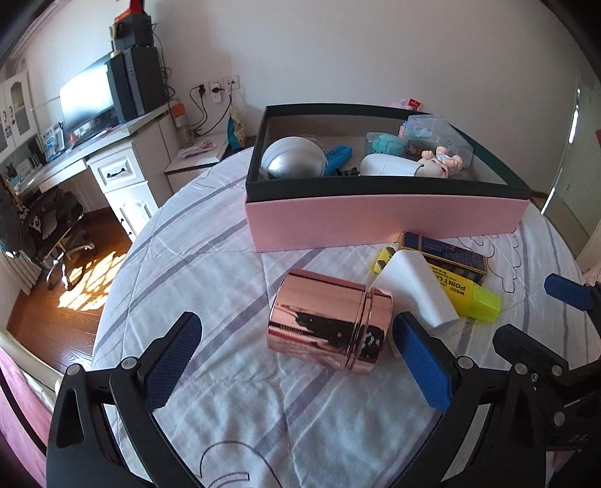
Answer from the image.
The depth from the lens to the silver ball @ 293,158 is 15.3 centimeters.
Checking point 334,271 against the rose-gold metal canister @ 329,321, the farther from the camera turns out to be point 334,271.
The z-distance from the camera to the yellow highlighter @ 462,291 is 12.4 centimeters.
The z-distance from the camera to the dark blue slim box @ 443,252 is 14.8 centimeters.
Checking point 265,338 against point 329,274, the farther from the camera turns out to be point 329,274.
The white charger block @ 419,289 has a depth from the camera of 10.2 centimeters.
